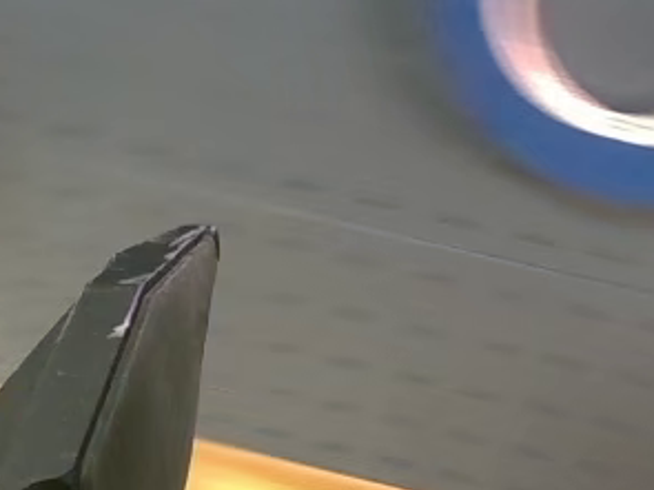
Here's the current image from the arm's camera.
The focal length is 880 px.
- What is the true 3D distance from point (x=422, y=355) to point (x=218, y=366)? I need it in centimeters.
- 7.8 centimeters
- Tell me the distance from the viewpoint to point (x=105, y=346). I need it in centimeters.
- 9.5 centimeters
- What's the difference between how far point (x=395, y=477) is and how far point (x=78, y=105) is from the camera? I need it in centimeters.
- 6.5 centimeters
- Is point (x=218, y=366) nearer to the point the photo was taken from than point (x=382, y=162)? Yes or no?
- no
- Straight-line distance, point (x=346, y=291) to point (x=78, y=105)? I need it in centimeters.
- 10.3 centimeters
